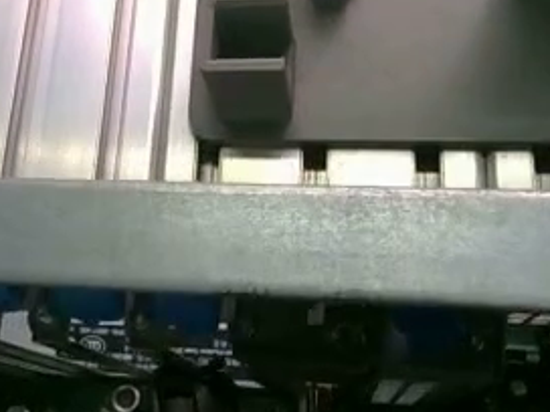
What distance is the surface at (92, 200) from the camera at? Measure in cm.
12
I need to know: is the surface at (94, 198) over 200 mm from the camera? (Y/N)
N
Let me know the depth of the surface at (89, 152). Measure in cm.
31
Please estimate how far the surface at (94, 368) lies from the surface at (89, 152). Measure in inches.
4
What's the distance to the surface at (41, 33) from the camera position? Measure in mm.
327
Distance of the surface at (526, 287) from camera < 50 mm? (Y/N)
N
